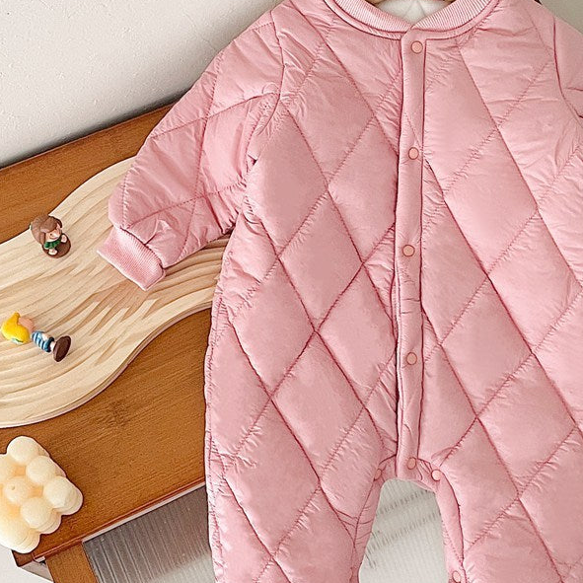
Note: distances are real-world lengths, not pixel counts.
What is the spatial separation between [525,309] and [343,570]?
317mm

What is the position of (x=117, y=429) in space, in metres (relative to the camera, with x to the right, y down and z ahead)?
(-0.18, 0.14, 1.01)

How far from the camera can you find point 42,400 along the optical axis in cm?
102

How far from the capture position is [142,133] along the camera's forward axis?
1.10m

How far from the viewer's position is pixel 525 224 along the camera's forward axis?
3.08 ft

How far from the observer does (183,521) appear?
3.32 feet

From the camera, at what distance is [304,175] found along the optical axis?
94 centimetres

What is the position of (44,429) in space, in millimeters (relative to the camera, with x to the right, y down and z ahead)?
(-256, 143, 1015)

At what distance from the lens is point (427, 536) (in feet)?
3.38

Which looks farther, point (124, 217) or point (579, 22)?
point (579, 22)

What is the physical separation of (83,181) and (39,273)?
117 millimetres

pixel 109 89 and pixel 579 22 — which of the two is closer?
pixel 109 89

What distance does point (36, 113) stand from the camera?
1.07 meters

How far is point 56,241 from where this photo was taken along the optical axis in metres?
1.04

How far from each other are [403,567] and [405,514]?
56 mm

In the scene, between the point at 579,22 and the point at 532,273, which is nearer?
the point at 532,273

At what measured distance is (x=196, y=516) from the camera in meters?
1.01

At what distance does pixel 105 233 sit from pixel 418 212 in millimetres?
353

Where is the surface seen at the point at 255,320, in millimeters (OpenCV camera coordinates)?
(-35, 28, 943)

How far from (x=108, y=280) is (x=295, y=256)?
0.23 metres

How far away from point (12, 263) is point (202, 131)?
262mm
